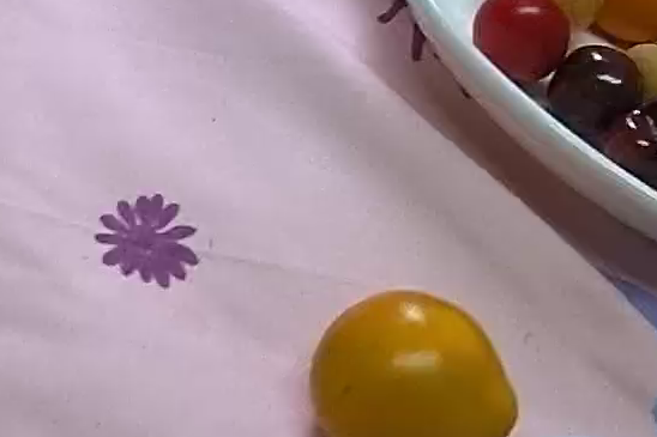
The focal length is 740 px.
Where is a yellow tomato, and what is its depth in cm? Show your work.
Position in the image: (413, 386)
Edges: (317, 429), (497, 351)
Size in pixels = sqrt((497 - 317)^2 + (429 - 351)^2) = 196 px
Physical size ≈ 3.9 cm
Depth = focal length * physical size / size in pixels = 740 * 3.9 / 196 = 14.7 cm
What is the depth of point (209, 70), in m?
0.218
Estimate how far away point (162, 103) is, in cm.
20.6
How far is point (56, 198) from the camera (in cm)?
18.1
